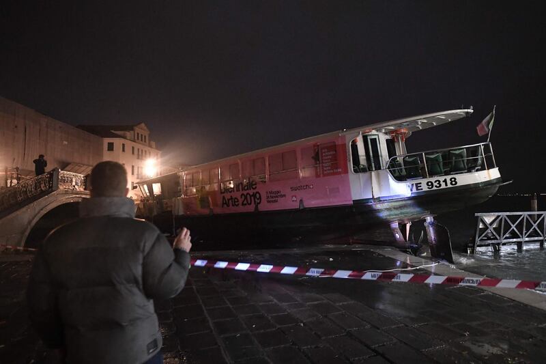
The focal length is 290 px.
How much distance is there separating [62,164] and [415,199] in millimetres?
30094

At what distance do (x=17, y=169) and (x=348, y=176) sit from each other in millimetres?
19726

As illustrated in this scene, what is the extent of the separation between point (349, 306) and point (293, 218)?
222 inches

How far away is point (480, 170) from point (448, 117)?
194 cm

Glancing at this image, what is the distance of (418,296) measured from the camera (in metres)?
4.97

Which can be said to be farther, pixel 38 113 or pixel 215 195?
pixel 38 113

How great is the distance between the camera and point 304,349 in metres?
3.21

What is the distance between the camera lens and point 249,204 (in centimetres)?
1129

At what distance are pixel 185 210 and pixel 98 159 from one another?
2307 cm

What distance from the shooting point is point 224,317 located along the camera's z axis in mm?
4105

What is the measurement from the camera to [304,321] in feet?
13.0

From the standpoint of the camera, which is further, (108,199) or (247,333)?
(247,333)

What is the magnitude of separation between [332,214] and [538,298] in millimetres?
5282

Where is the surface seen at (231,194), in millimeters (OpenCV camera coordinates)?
(-1769, 518, 12055)

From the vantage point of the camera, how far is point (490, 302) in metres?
4.61

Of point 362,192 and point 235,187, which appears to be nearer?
point 362,192

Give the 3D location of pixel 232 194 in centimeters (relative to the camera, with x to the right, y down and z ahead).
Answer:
(-170, 52, 1199)

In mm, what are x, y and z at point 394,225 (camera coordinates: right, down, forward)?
(4223, 1491, 9914)

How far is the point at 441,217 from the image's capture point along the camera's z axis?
5084 centimetres

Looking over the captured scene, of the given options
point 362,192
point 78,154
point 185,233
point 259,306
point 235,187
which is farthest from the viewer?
point 78,154

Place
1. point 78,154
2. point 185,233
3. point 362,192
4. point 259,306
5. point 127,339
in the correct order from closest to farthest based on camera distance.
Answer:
point 127,339 → point 185,233 → point 259,306 → point 362,192 → point 78,154

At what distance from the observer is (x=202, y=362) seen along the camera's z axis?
296cm

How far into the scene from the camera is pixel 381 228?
10.0m
